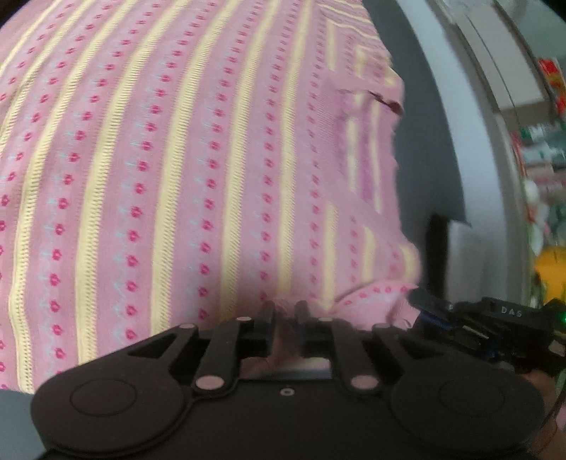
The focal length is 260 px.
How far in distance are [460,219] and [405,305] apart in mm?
389

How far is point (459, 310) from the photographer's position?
0.19 metres

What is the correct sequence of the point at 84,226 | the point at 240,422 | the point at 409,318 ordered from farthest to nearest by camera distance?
the point at 409,318
the point at 84,226
the point at 240,422

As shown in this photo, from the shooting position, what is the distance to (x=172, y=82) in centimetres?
17.1

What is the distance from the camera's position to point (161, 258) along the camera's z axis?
16.3 centimetres

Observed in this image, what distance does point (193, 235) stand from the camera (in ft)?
0.58

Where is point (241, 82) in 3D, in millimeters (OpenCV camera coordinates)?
(-43, -148, 208)

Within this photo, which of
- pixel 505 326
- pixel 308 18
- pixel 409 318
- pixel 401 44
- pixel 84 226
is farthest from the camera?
pixel 401 44

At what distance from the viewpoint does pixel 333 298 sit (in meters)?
0.25

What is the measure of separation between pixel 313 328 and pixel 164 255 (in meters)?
0.12

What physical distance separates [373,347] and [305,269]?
0.484 ft

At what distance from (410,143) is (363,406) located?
1.370ft

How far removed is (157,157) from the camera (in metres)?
0.17

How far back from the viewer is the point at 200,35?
0.602ft

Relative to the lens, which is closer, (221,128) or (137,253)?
(137,253)

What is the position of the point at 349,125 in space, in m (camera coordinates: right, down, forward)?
(0.075, -0.140, 0.289)

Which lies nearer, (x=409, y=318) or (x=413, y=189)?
(x=409, y=318)

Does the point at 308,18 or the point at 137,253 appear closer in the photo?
the point at 137,253

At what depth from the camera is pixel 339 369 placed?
0.217ft

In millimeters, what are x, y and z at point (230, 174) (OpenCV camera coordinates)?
(-45, -53, 200)

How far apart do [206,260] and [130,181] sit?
0.08m

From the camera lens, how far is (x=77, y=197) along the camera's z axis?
12.9cm

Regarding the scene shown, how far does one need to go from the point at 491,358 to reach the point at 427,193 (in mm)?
285
